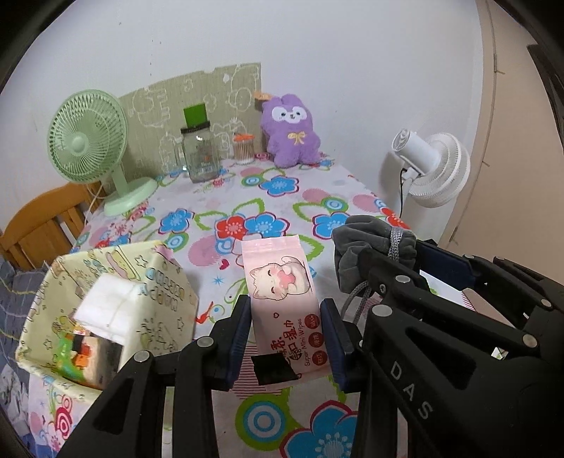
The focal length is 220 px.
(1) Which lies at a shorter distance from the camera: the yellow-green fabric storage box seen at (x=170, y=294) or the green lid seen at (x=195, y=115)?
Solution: The yellow-green fabric storage box is in front.
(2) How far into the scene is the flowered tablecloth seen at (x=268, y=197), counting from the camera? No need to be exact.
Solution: Close to 41 cm.
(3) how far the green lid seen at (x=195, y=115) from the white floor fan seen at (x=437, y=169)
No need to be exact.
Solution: Straight line: 71 cm.
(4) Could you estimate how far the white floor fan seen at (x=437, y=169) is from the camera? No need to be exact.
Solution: Close to 54 cm.
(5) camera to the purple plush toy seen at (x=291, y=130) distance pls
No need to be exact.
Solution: About 48 cm from the camera.
